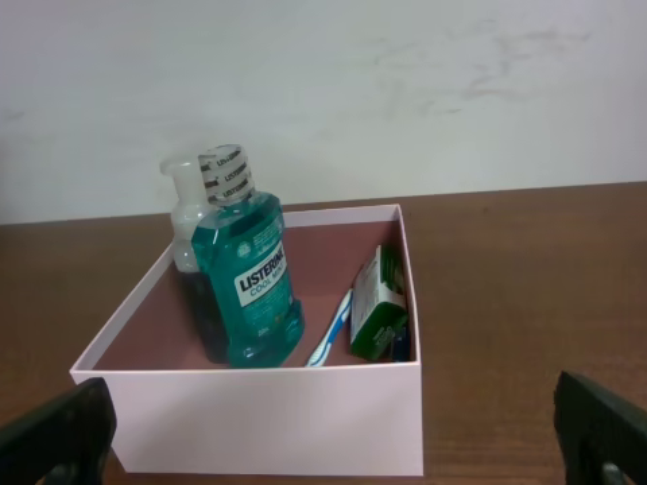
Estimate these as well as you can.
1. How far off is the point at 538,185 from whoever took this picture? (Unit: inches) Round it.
Somewhere near 23 in.
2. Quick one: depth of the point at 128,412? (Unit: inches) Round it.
The depth is 10 in.
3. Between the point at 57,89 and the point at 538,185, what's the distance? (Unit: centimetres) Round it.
About 68 cm, straight-line.
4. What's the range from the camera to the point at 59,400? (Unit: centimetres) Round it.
8 cm, roughly.
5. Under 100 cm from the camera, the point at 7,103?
Yep
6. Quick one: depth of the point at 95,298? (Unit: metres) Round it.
Somewhere near 0.48 m.
